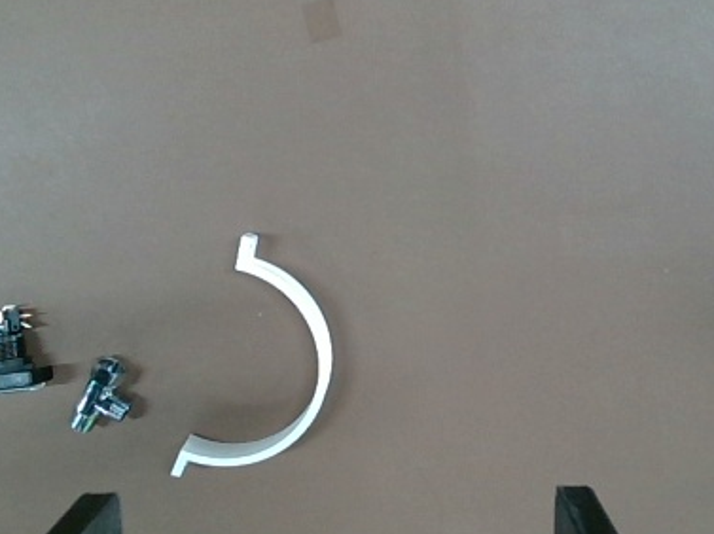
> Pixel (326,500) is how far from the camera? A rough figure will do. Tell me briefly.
It's 59 cm away.
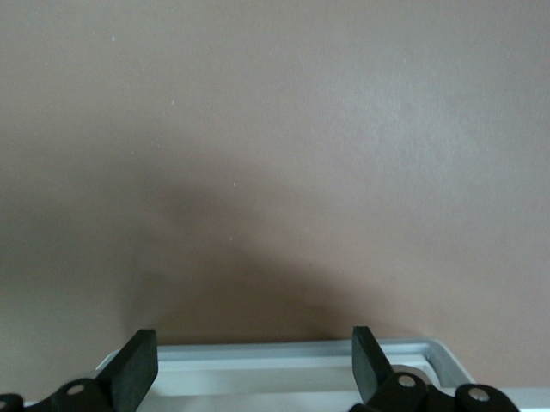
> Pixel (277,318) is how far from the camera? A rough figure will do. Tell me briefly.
It's 29 cm away.
